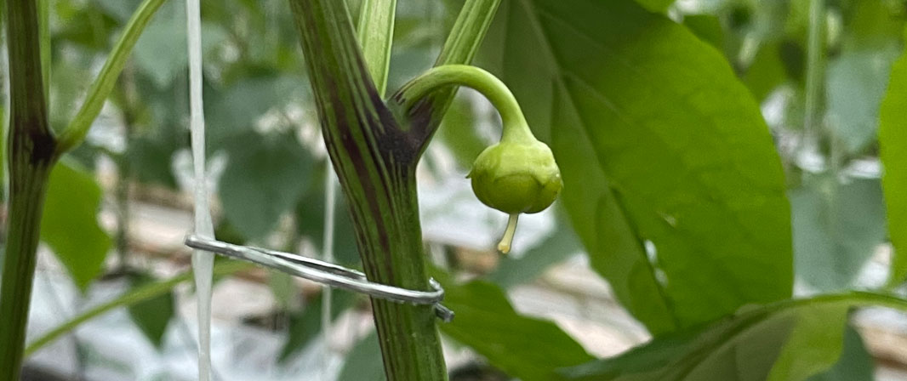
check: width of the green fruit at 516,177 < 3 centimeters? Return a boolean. true
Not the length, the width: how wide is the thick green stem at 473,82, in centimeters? about 0.3 centimeters
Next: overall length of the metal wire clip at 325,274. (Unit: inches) about 1.9 inches
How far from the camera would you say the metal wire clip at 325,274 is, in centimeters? about 20.9 centimeters
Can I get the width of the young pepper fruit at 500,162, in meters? about 0.012 meters
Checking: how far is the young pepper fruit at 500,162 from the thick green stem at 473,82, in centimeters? about 1.4 centimeters
